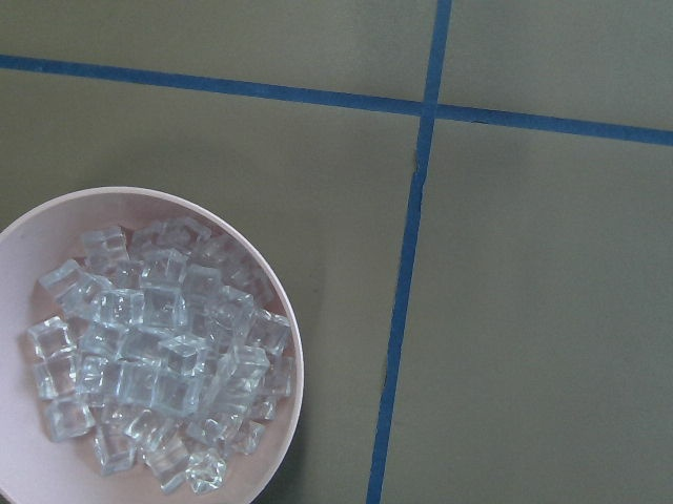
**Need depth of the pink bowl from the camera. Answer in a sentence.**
The pink bowl sits 30 cm from the camera.

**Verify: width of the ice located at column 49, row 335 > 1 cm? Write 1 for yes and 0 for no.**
1

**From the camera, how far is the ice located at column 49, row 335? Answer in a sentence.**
Along the camera's viewing axis, the ice located at column 49, row 335 is 32 cm out.

